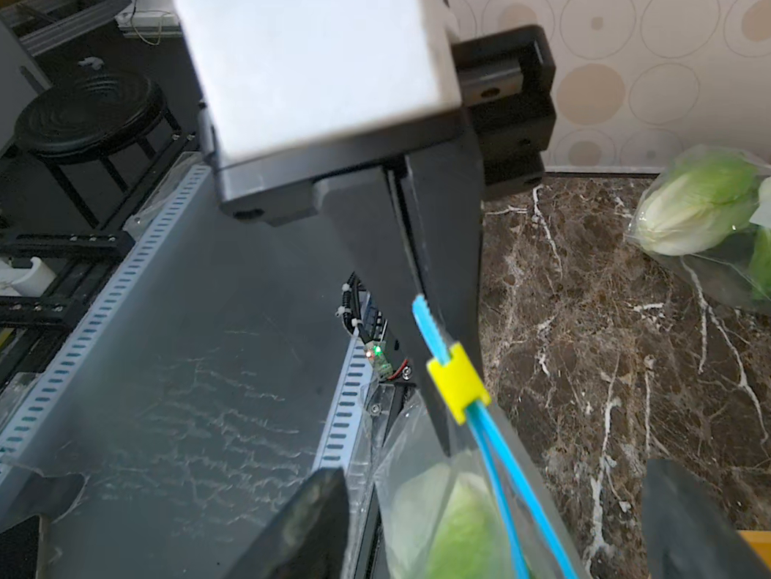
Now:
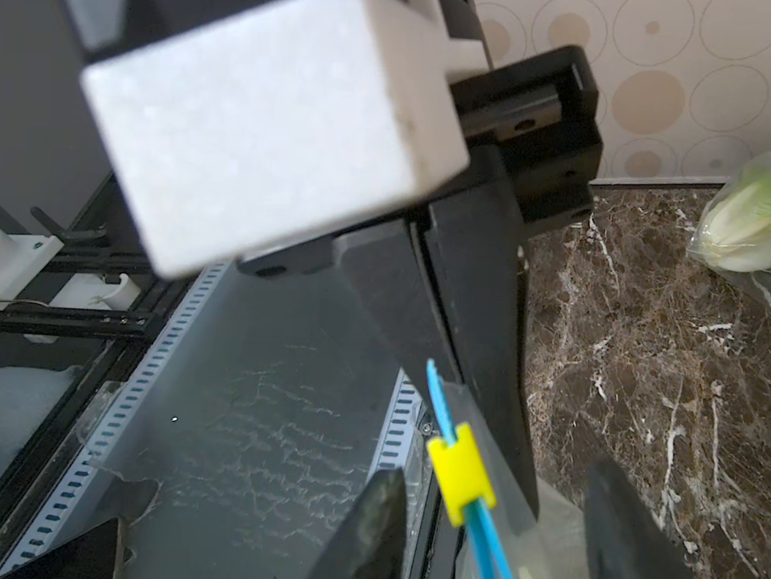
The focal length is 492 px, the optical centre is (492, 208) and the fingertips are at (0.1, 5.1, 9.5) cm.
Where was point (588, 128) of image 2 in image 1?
[543, 101]
